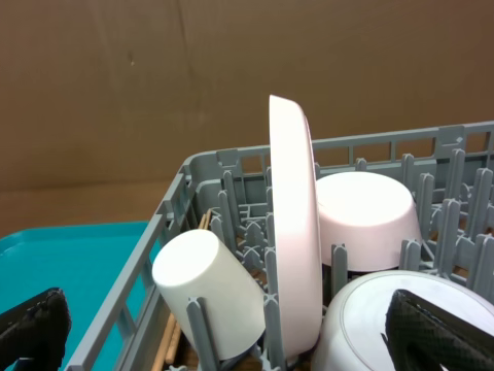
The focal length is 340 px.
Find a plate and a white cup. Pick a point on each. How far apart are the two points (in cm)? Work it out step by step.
Plate: pixel (292, 159), depth ≈ 17.2 cm
White cup: pixel (196, 268), depth ≈ 23.6 cm
Gap across the image ≈ 9.1 cm
Depth gap = 23.6 - 17.2 = 6.4 cm
Total distance = √(gap across the image² + depth gap²) = √(9.1² + 6.4²) = 11.1 cm
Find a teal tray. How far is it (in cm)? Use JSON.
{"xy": [70, 258], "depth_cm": 46.3}
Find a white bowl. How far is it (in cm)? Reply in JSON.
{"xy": [351, 350], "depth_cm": 17.0}
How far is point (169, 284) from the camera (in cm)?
23.4
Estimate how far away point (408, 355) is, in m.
0.085
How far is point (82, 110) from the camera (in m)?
0.625
